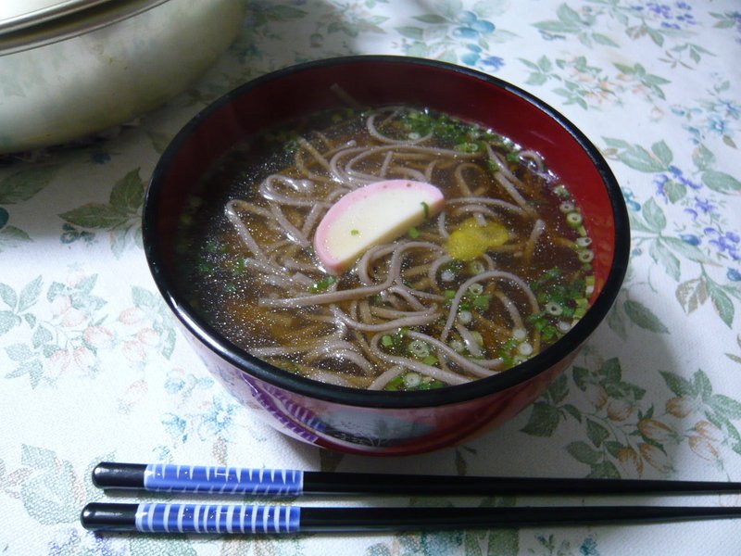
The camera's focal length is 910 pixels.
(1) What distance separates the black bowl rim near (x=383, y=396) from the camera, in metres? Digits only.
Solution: 0.238
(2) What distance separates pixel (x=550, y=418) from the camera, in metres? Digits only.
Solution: 0.302
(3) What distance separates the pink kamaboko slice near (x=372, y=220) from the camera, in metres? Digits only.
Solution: 0.320
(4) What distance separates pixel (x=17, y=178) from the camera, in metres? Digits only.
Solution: 0.369
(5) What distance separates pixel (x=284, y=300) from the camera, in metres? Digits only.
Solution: 0.297
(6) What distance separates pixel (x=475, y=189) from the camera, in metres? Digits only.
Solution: 0.338
